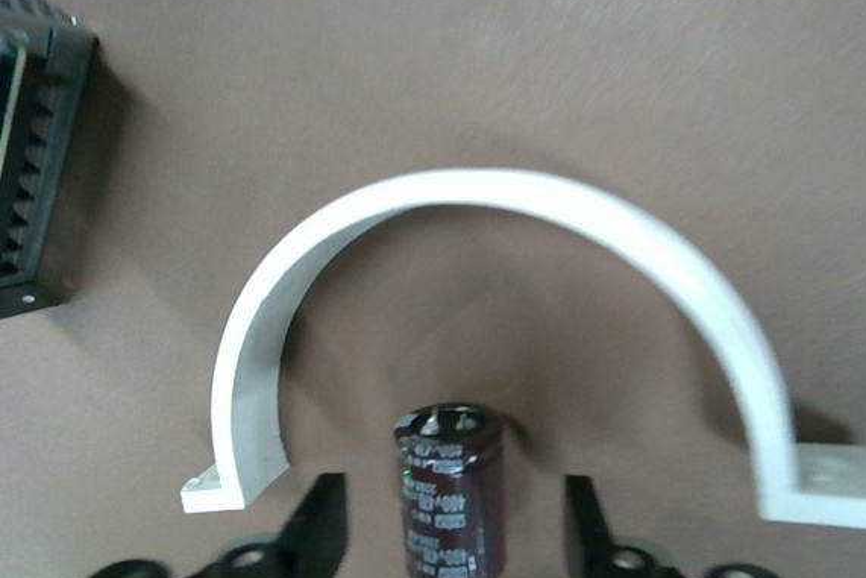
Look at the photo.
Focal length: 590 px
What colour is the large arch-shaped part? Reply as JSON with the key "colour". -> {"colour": "white"}
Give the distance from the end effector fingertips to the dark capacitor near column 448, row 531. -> 15 millimetres
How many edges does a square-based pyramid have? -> Eight edges
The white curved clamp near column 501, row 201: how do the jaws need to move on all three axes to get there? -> 13 millimetres to the right / 87 millimetres up / 21 millimetres back
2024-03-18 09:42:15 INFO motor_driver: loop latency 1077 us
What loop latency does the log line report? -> The log line reports a loop latency of 1077 us.
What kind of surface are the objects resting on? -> They are on a plain brownish surface.
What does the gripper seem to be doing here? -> It seems to be lining up to pick up the cylinder between its jaws.
